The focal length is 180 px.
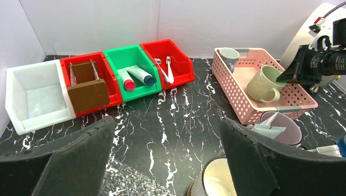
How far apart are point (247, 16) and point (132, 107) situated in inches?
20.81

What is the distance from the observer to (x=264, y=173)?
8.1 cm

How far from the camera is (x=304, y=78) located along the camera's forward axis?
1.542 feet

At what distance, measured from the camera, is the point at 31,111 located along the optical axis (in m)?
0.457

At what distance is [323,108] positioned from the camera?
59.9 centimetres

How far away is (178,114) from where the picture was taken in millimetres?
510

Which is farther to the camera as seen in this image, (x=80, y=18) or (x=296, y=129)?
(x=80, y=18)

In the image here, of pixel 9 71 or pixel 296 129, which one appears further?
pixel 9 71

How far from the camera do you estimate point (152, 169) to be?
396 mm

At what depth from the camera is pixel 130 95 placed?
1.602ft

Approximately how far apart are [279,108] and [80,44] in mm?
663

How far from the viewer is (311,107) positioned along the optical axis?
1.553ft

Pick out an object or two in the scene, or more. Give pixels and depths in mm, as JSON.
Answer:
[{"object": "cream mug", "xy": [216, 179], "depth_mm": 281}, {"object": "brown block", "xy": [88, 93], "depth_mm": 381}]

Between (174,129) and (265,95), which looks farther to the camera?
(265,95)

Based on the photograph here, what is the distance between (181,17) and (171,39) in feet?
0.283

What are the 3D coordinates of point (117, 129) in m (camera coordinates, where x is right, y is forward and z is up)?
(-0.135, 0.456, -0.075)

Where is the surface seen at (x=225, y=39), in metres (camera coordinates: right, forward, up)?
(0.220, 0.696, 0.240)

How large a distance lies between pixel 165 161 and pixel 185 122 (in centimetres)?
12.7
